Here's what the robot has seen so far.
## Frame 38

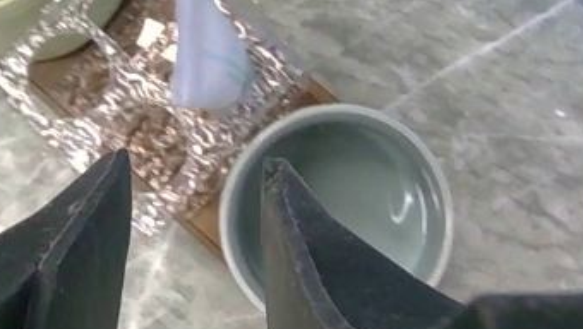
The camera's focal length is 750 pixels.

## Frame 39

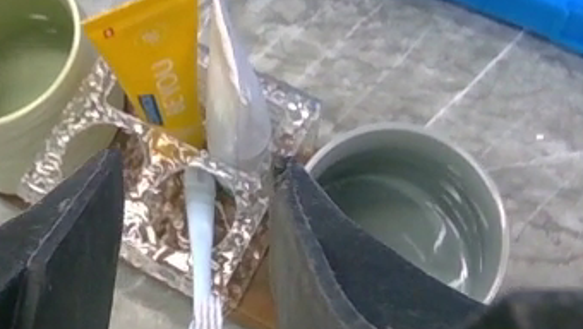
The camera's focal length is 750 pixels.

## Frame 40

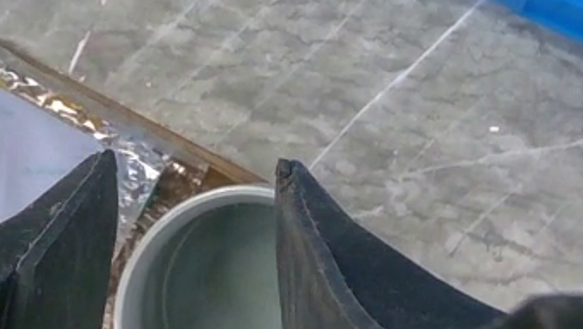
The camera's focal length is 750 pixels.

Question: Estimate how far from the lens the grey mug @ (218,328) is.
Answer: Approximately 330 millimetres.

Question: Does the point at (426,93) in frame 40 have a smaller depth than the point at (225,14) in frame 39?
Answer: No.

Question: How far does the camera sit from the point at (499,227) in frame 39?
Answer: Approximately 313 millimetres.

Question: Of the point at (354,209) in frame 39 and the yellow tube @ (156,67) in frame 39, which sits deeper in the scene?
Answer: The point at (354,209) in frame 39.

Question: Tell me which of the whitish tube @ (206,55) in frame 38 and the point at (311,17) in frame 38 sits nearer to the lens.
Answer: The whitish tube @ (206,55) in frame 38.

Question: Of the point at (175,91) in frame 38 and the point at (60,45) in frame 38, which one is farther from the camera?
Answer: The point at (60,45) in frame 38.

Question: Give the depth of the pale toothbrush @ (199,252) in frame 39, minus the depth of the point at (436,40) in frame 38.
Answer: -118 millimetres.

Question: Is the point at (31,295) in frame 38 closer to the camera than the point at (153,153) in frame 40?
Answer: Yes.

